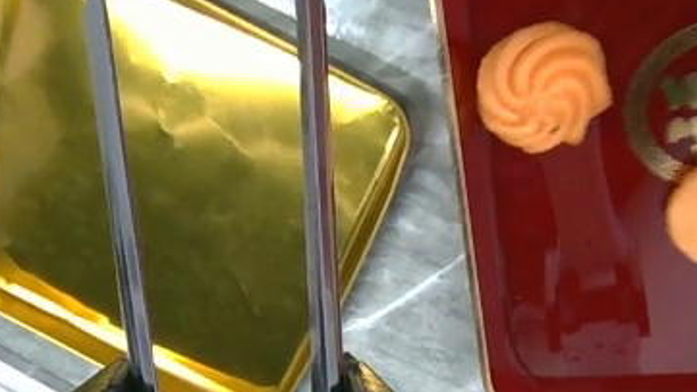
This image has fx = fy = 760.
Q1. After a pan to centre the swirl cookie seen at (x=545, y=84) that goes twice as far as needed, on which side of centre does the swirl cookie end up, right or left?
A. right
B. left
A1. B

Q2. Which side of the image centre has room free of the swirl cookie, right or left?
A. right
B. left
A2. B

